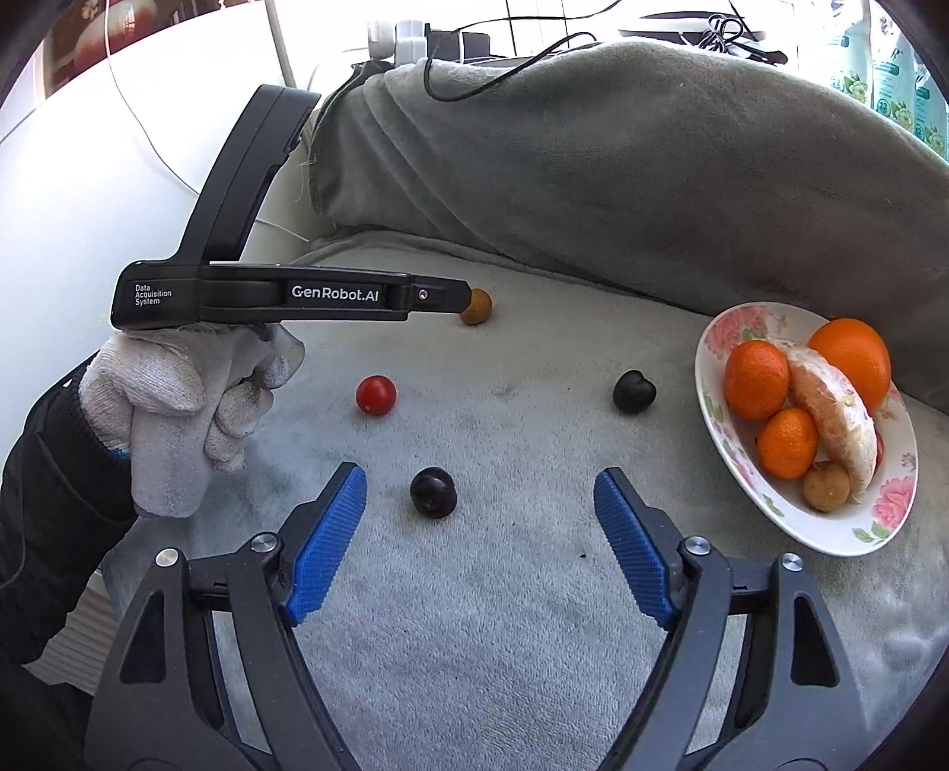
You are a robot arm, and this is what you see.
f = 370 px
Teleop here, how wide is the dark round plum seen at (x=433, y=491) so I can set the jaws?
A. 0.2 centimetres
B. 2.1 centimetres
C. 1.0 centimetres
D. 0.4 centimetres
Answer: B. 2.1 centimetres
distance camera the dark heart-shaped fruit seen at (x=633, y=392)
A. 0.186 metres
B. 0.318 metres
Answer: A. 0.186 metres
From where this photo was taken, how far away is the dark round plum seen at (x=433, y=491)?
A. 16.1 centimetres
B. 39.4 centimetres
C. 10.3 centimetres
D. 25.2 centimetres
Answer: A. 16.1 centimetres
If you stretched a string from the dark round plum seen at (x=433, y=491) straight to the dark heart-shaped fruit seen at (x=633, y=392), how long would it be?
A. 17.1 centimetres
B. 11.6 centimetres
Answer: B. 11.6 centimetres
